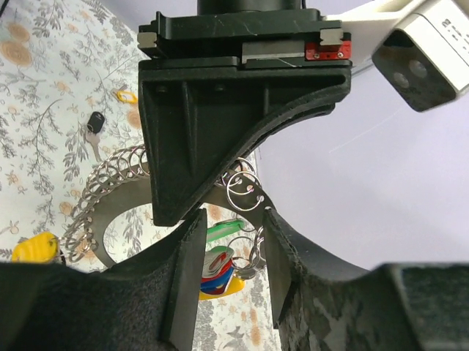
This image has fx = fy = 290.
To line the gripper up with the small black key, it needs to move twenty-three centimetres left.
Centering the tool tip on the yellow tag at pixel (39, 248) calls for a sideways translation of fourteen centimetres left.
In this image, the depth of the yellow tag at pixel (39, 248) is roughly twenty centimetres.
